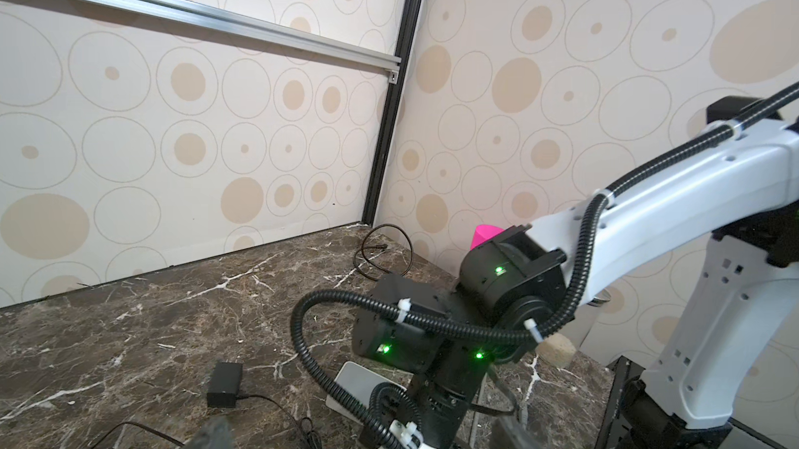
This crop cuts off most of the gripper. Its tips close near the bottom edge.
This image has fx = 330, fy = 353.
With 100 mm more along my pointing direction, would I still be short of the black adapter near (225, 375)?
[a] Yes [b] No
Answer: [a] Yes
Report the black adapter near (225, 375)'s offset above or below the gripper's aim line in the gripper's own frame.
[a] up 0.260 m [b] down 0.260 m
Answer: [b] down 0.260 m
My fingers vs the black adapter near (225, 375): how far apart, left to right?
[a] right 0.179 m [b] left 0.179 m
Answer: [b] left 0.179 m
